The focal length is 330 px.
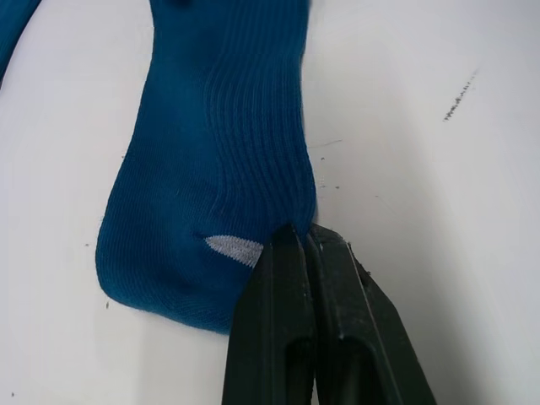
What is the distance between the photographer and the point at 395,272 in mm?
89

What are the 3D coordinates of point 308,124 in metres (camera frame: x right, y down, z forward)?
(0.014, -0.025, 0.113)

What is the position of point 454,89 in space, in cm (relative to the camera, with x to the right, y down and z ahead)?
(5.9, -3.5, 10.5)

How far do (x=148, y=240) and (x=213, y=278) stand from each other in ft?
0.091

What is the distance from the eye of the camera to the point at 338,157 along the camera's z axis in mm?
106

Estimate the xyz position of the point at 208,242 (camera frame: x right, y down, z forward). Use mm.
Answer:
(-18, 13, 103)

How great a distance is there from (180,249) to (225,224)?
0.017 m

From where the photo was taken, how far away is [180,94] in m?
0.132

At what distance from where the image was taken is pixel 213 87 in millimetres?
125

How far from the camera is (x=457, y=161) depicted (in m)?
0.096

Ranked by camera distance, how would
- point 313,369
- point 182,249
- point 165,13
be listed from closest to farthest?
point 313,369 < point 182,249 < point 165,13

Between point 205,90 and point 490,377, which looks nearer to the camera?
point 490,377

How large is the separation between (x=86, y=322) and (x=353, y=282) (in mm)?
96

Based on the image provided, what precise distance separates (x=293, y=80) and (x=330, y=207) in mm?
50

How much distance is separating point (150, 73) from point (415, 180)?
119 millimetres

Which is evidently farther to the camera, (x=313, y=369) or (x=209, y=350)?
(x=209, y=350)

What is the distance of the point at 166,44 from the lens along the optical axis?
15.1cm

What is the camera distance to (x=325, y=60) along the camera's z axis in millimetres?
123

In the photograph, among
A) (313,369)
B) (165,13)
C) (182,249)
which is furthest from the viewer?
(165,13)

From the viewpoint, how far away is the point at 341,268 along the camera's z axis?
7.0 centimetres

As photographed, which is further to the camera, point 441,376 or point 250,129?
point 250,129

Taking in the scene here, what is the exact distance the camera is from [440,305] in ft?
0.270

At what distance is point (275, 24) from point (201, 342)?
120mm
